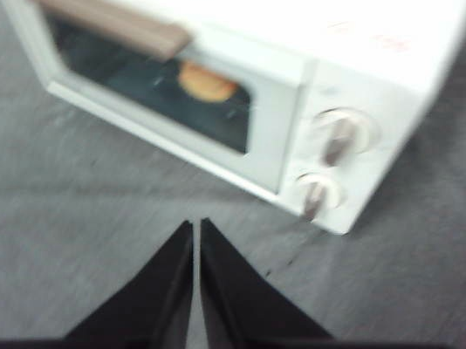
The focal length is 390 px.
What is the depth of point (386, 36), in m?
0.222
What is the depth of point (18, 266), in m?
0.364
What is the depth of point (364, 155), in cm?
25.1
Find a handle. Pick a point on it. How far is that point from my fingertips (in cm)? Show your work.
Where the fingertips would meet: at (197, 232), depth: about 12.3 cm
Handle: at (159, 39), depth: about 24.8 cm
Ahead = object depth - fingertip depth = 24.8 - 12.3 = 12.5 cm
Right of the fingertips: about -2.3 cm
Down from the fingertips: about -9.2 cm
Distance = sqrt(ahead^2 + right^2 + down^2) = sqrt(12.5^2 + (-2.3)^2 + (-9.2)^2) = 15.7 cm
